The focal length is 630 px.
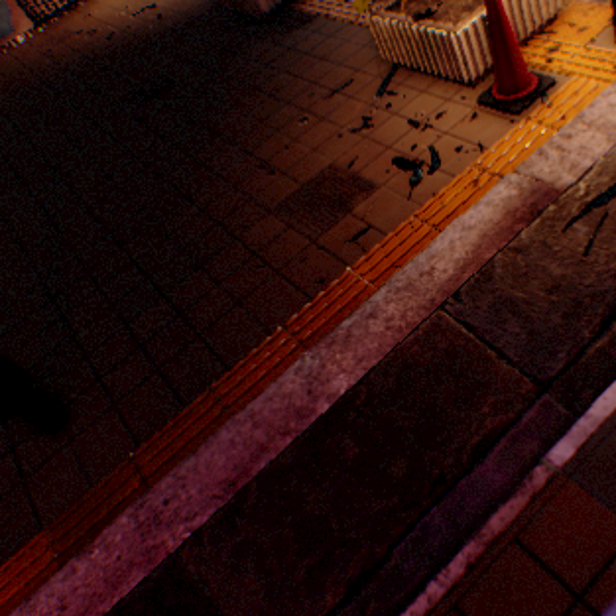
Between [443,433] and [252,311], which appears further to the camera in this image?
[252,311]

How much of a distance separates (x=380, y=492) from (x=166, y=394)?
1480mm

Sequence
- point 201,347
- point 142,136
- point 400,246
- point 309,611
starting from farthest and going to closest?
point 142,136
point 201,347
point 400,246
point 309,611

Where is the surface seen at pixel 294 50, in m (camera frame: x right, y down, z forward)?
(-0.07, -2.45, 6.12)

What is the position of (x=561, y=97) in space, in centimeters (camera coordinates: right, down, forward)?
(164, -136, 382)

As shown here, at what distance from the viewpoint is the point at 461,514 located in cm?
257

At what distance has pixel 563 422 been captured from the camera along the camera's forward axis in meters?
2.62

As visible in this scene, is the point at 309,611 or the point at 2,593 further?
the point at 2,593

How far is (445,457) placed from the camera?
8.85 feet

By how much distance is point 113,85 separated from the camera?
7.52m

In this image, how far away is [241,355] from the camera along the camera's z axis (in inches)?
143

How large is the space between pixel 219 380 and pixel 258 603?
1235 millimetres

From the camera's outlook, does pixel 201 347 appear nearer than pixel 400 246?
No

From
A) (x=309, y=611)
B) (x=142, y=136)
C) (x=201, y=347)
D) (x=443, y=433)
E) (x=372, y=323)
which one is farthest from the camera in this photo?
(x=142, y=136)

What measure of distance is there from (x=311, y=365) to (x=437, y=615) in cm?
132

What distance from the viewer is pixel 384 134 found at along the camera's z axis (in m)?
4.46

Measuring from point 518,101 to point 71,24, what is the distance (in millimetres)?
8244

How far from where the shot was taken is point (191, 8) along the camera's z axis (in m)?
8.28

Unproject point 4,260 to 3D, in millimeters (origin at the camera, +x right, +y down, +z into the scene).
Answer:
(-2357, -384, 5686)

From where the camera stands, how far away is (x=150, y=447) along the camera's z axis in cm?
346

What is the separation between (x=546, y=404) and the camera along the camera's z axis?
2670mm

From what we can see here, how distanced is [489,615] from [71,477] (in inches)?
90.7

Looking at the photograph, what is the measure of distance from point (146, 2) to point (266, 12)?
3243mm
